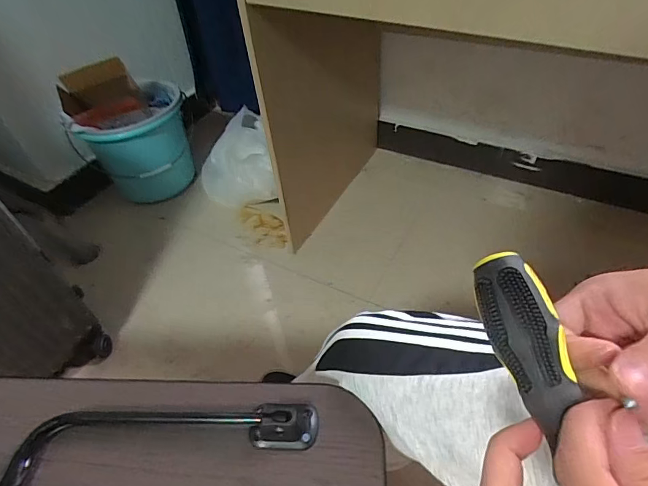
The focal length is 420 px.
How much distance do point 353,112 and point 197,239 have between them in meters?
0.631

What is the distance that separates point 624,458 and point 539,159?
1141mm

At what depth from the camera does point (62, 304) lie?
32.41 inches

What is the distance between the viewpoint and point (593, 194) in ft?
3.729

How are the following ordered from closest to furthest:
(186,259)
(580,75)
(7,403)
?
(7,403)
(580,75)
(186,259)

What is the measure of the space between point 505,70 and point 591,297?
3.046 ft

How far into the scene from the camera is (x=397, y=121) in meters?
1.289

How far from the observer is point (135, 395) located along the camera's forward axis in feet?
1.341

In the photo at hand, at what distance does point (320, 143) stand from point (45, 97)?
2.511 ft

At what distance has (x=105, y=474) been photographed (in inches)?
14.40

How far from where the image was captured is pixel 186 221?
134.1 centimetres

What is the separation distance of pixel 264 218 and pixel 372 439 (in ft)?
3.019

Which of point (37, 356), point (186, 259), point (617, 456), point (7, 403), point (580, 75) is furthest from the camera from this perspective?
point (186, 259)

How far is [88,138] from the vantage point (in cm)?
116.6

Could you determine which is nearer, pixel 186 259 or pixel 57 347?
pixel 57 347

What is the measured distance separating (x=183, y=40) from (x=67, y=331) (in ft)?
3.636

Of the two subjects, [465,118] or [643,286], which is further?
[465,118]

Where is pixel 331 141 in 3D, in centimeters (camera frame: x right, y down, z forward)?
(2.4, -33.8, 139.3)

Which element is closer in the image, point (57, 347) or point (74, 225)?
point (57, 347)

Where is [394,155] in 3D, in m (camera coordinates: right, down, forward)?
(0.232, -0.287, 1.372)

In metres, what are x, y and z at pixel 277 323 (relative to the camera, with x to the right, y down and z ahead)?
(-0.110, 0.188, 0.981)

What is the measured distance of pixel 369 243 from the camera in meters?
1.108

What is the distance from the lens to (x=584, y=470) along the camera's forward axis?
0.490 ft
